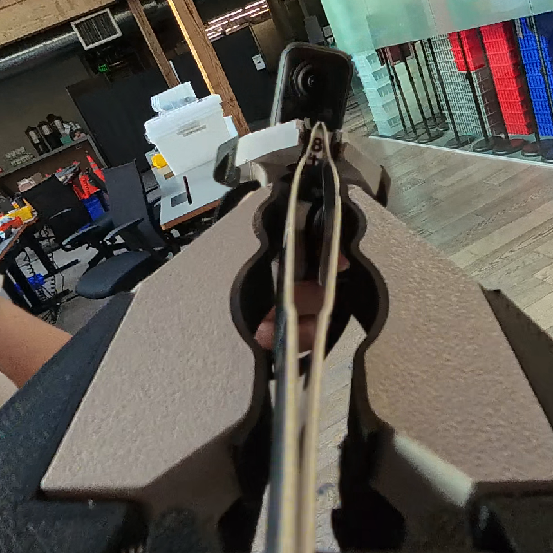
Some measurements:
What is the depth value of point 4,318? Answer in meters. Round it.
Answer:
0.4 meters
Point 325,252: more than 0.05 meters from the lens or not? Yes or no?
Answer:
yes
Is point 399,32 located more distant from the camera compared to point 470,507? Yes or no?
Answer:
yes
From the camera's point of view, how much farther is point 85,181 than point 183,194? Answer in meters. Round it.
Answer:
2.1 meters
